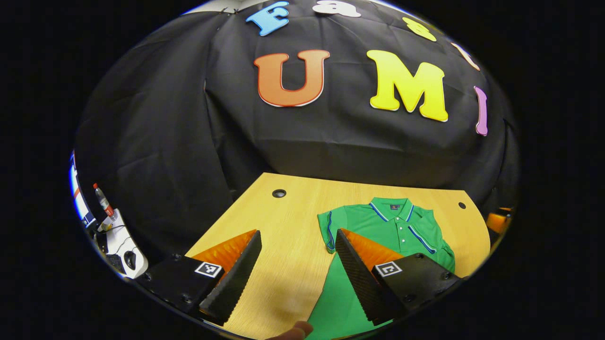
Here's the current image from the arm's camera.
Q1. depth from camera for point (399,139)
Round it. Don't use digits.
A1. Forty-seven centimetres.

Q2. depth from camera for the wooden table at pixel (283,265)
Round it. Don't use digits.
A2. Twenty-eight centimetres.

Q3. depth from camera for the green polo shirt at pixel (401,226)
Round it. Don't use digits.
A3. Thirty-six centimetres.

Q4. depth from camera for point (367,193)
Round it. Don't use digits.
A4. Fifty-four centimetres.

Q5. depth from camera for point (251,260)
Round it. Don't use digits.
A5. Eleven centimetres.

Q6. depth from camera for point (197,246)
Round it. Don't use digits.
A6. Twenty-nine centimetres.

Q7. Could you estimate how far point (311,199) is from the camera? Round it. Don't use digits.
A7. Fifty-three centimetres.

